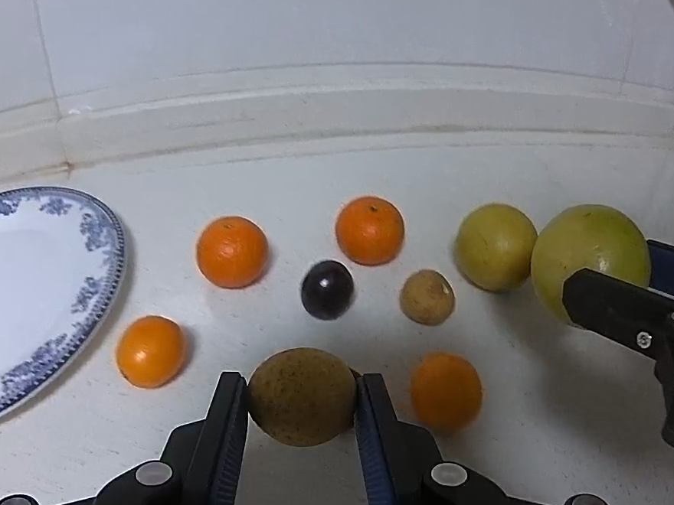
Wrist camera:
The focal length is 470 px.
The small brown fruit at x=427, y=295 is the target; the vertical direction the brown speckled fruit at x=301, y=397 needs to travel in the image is up.
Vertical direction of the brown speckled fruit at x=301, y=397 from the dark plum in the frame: down
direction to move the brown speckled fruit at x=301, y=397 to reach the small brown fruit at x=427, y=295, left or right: right
